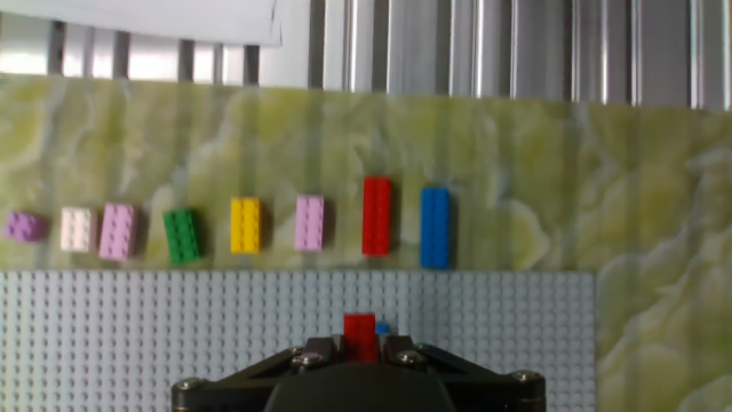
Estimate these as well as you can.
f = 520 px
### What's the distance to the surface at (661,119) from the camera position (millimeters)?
319 mm.

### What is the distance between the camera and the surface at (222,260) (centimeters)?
30.5 cm.

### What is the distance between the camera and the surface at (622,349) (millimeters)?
311 mm.

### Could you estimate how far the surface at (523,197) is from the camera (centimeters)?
31.3 cm.

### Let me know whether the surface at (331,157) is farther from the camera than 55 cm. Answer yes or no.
No.

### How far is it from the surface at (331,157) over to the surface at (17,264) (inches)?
7.6 in.

